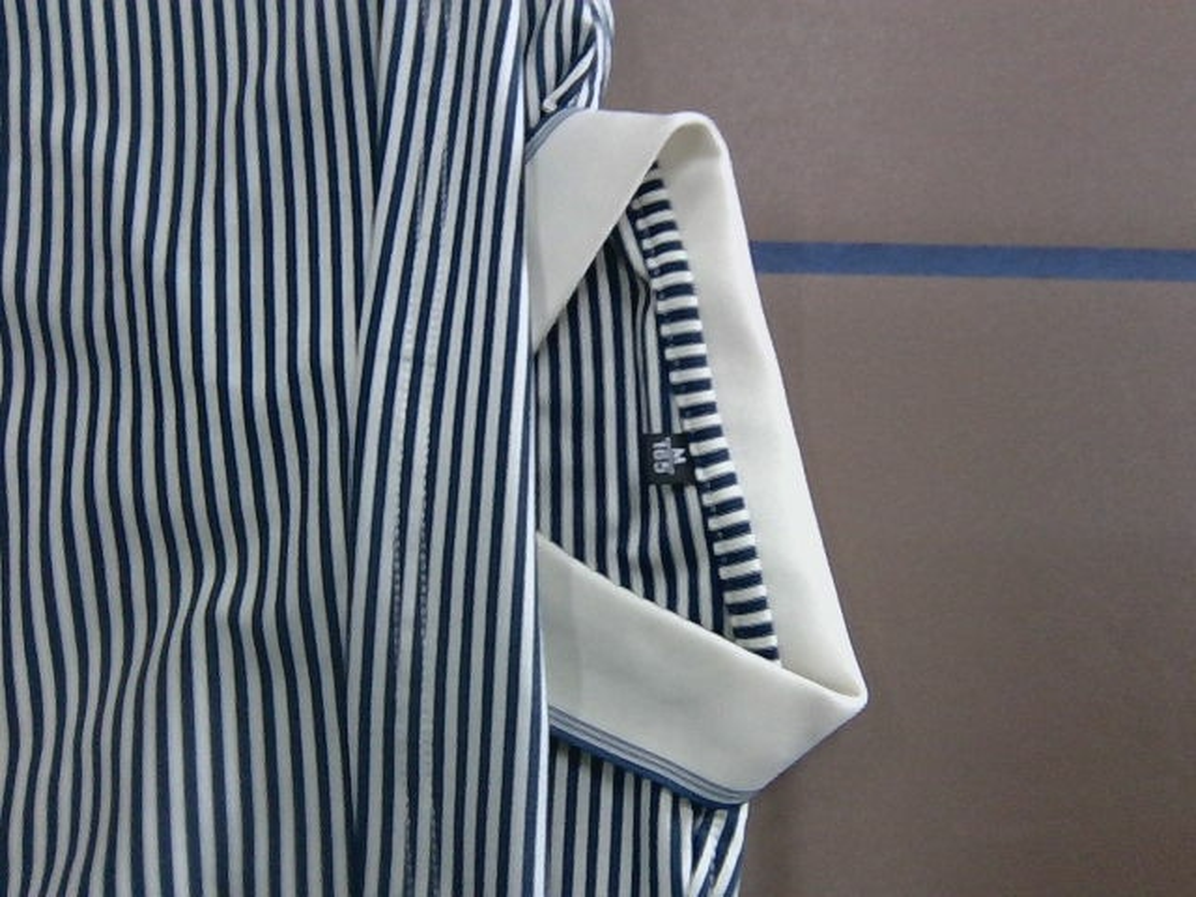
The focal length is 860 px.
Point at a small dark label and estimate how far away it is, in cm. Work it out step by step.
Position in the image: (662, 449)
Edges: (665, 434), (668, 485)
Size in the image = sqrt((668 - 665)^2 + (485 - 434)^2) = 51 px
True size ≈ 1.3 cm
Depth = focal length * true size / size in the image = 860 * 1.3 / 51 = 21.9 cm
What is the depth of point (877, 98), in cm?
26.2
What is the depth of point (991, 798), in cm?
23.0
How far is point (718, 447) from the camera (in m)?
0.231
